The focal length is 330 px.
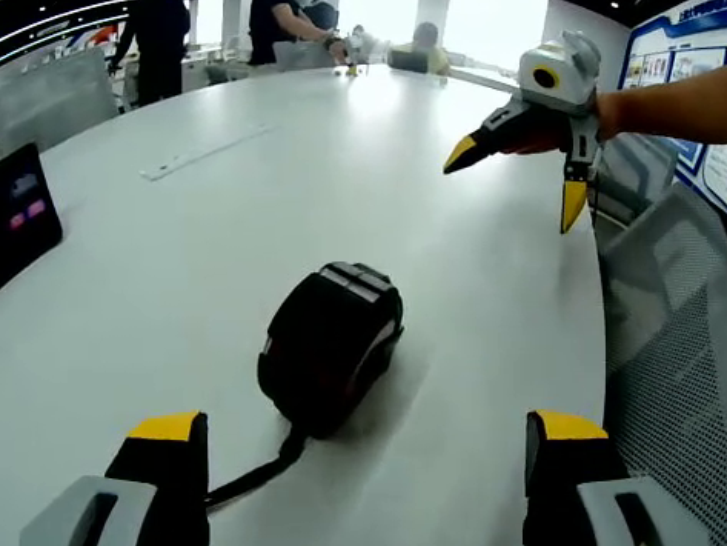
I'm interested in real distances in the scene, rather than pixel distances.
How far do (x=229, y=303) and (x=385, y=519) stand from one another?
0.638 ft

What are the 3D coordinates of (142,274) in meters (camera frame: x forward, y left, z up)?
(0.258, 0.212, -0.003)

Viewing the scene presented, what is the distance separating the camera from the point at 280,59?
4.192 feet

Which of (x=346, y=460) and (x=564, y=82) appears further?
(x=564, y=82)

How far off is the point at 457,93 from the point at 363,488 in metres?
1.451

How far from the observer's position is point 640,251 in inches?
11.48

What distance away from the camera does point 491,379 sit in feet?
0.709

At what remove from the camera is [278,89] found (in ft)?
2.955

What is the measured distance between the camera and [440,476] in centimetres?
16.3

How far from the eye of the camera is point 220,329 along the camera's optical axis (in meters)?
0.228

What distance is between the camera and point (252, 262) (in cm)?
28.6

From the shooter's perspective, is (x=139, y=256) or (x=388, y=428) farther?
(x=139, y=256)

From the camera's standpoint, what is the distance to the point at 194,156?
0.464 m

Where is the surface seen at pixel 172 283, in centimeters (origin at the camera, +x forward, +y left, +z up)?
(25.5, 17.1, -1.0)

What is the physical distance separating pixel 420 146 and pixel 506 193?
0.194m

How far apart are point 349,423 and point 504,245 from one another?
263 mm

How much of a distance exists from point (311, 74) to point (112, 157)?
1.009 metres

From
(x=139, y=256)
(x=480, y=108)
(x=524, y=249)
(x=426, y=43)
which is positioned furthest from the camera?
(x=426, y=43)

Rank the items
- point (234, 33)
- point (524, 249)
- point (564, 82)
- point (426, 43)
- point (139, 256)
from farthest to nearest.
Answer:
point (234, 33) → point (426, 43) → point (524, 249) → point (139, 256) → point (564, 82)

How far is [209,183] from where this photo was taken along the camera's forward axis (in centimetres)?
39.1

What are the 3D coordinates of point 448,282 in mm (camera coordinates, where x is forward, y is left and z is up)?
(289, -77, -9)

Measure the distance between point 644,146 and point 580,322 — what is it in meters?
3.226

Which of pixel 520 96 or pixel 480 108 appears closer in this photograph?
pixel 520 96
